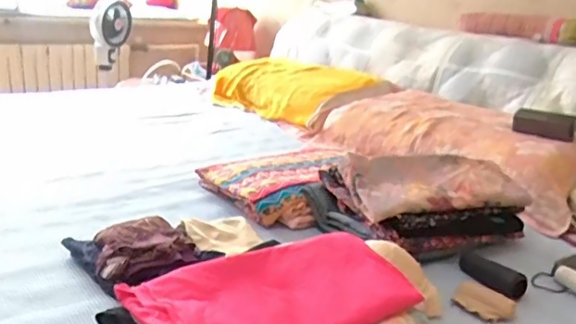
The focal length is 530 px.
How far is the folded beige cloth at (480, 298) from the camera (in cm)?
76.2
